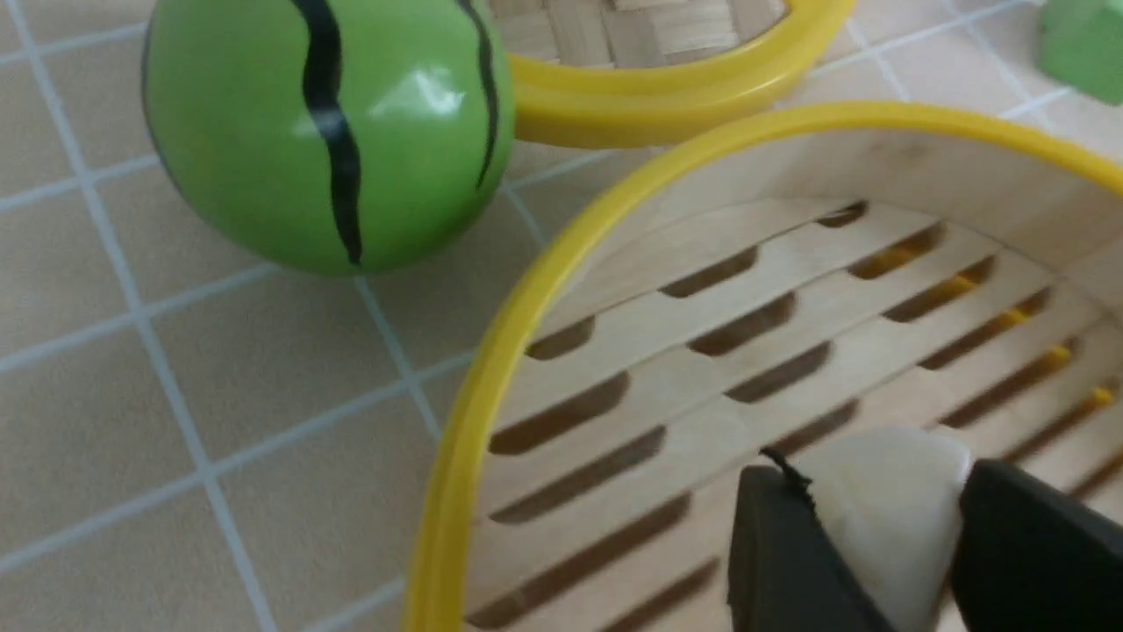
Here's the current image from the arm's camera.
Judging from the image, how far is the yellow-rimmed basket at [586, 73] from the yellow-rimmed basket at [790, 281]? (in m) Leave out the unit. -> 0.077
